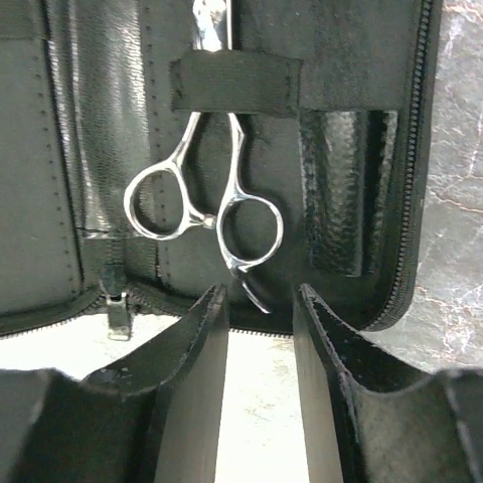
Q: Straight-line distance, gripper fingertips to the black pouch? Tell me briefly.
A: The Euclidean distance from the gripper fingertips to the black pouch is 10.2 centimeters.
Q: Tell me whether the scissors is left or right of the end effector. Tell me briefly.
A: The scissors is positioned to the gripper's left.
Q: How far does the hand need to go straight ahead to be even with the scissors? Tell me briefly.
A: The approach-axis offset between the TCP and the scissors is 5.6 centimeters.
